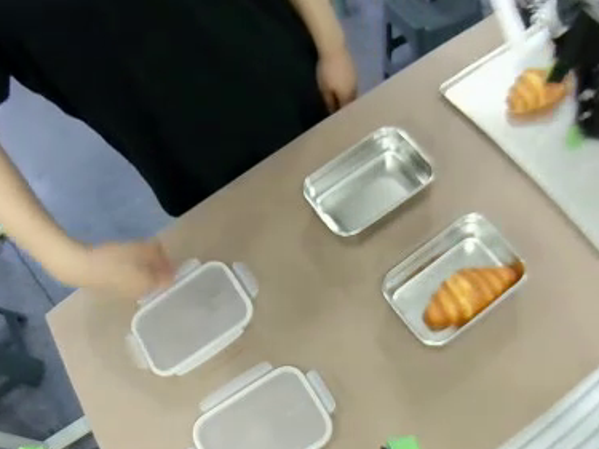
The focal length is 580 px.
Input: Quick check: width of the tray at <371, 179>?
Output: 115 mm.
Input: Please tell me how long the tray at <371, 179> is.
Output: 190 mm.
Input: Tell me the distance between the camera and the lid at <272, 424>.
Output: 810 mm.
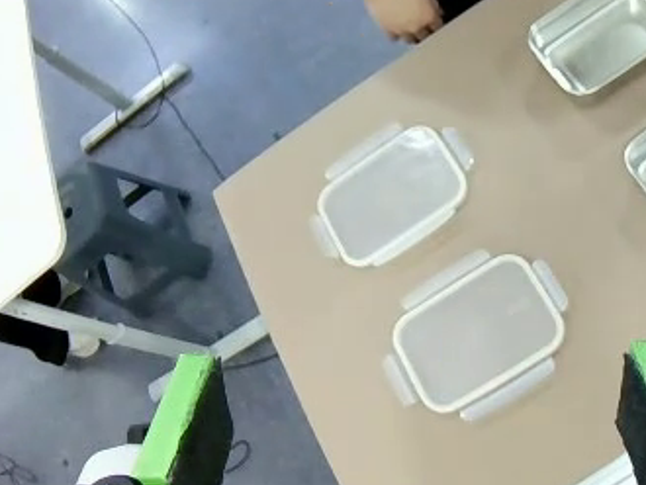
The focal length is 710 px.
Input: Quick check: width of the lid at <486, 323>?
Output: 206 mm.
Input: Tell me the distance between the camera and the lid at <486, 323>.
Output: 813 mm.
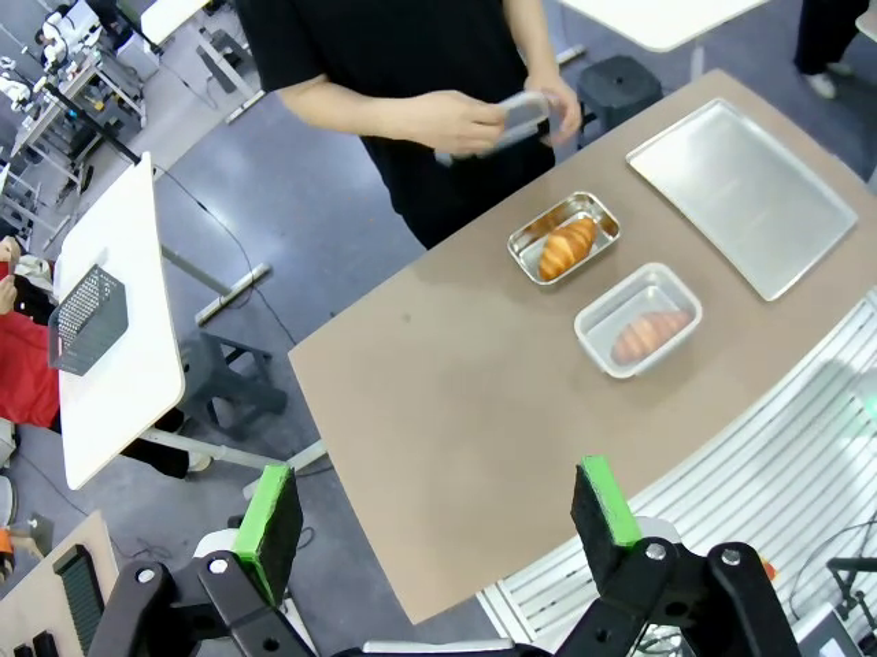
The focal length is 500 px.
Input: Quick check: width of the bread at <570, 242>?
Output: 65 mm.
Input: Tell me the distance between the camera and the tray at <765, 211>.
Output: 778 mm.
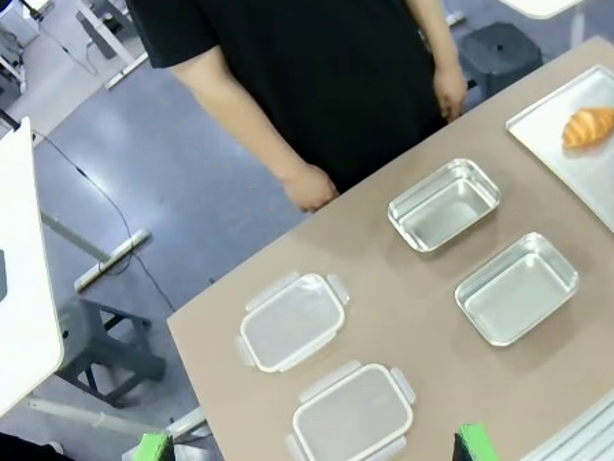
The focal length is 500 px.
Input: Tell me the distance between the camera and the tray at <528, 281>.
Output: 791 mm.
